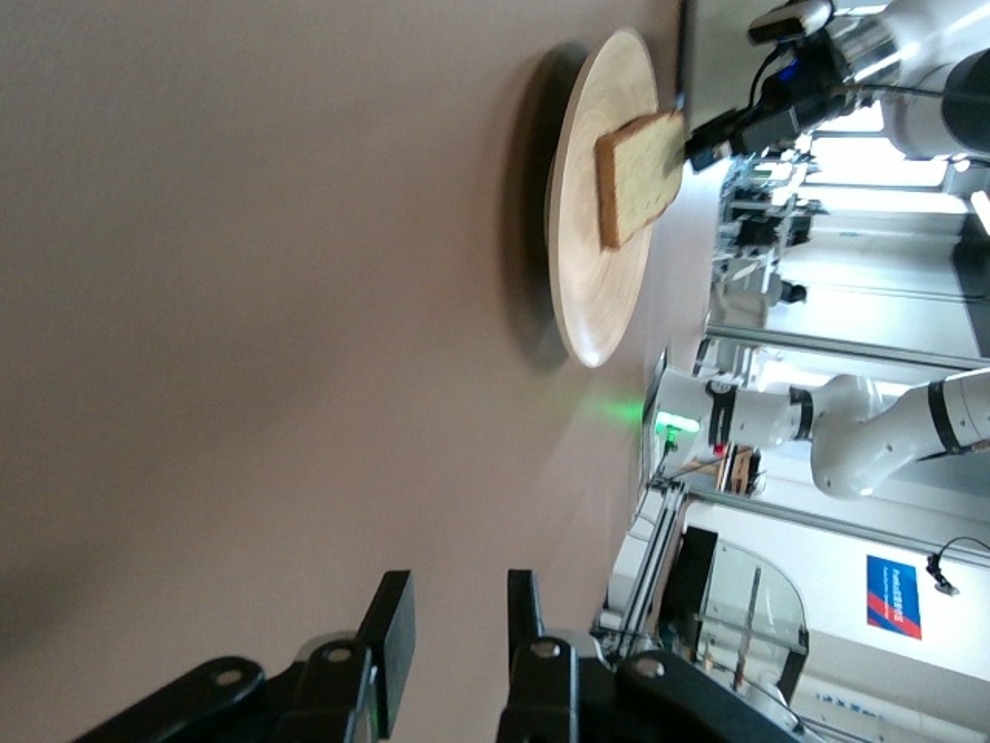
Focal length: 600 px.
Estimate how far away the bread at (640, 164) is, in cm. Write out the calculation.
Actual size ≈ 10.8 cm
Opposite edges: (640, 116), (640, 228)
Apparent size = 228 - 116 = 112 px
Depth = focal length * actual size / apparent size = 600 * 10.8 / 112 = 57.9 cm
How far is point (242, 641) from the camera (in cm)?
26.7
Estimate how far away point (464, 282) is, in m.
0.40
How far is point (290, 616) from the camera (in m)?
0.29
